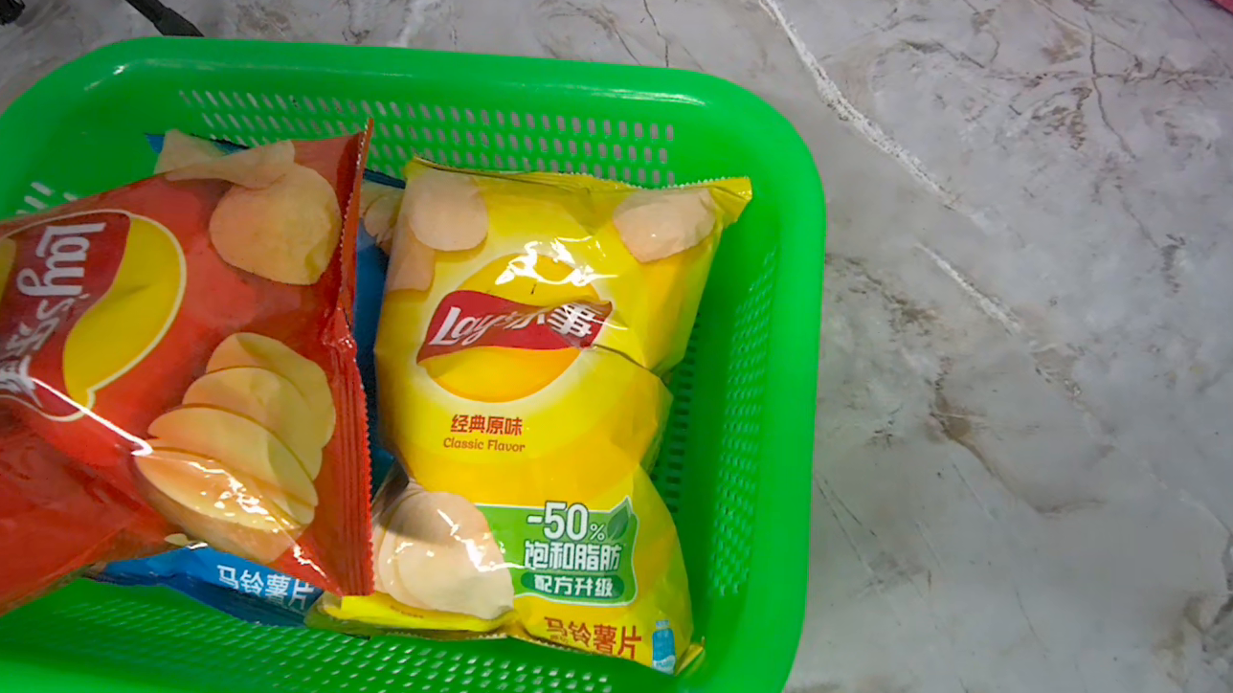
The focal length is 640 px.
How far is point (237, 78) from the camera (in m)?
0.30
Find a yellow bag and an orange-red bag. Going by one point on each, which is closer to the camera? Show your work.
Yellow bag: pixel (545, 271), depth: about 26.9 cm
Orange-red bag: pixel (156, 414), depth: about 18.3 cm
Compare the depths: 18.3 < 26.9
Closer: orange-red bag
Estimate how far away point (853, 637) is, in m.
0.29
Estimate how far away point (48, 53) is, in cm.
44.2
